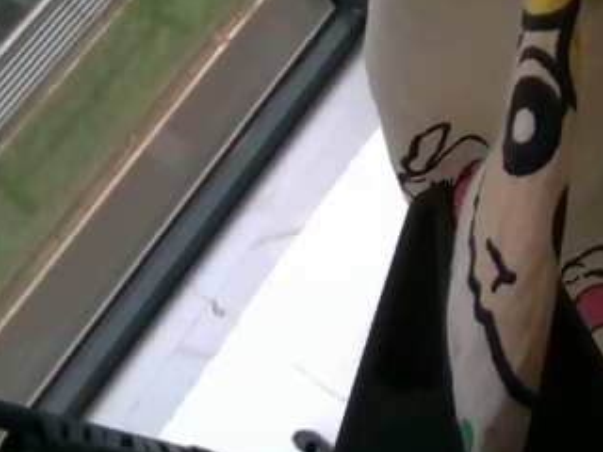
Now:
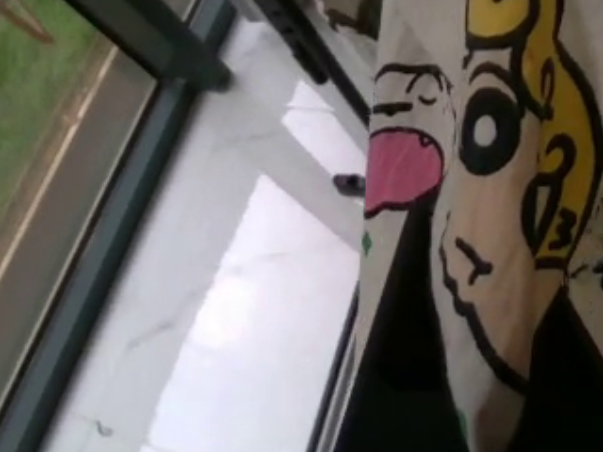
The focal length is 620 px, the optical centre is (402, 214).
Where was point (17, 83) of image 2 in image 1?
out of view
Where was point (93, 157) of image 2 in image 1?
[229, 79]
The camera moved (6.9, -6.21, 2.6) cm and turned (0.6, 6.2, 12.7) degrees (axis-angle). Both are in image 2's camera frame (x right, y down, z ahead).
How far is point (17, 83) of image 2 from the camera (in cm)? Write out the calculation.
Match in image 1: out of view, so can't triangulate
Depth by eye: about 119.4 cm
